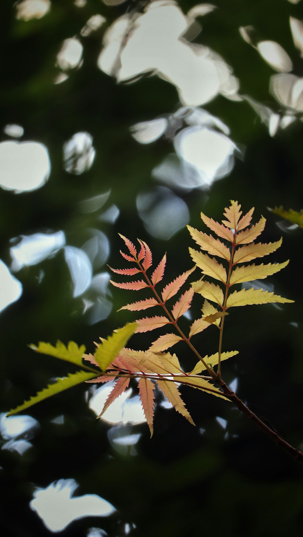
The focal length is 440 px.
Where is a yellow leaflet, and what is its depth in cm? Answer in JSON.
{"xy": [253, 297], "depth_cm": 27.0}
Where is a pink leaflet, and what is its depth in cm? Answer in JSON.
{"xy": [147, 400], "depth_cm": 28.1}
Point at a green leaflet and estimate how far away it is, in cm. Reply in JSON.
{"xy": [54, 389], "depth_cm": 19.9}
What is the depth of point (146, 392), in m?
0.282
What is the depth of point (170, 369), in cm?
28.1
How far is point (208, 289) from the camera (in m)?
0.276
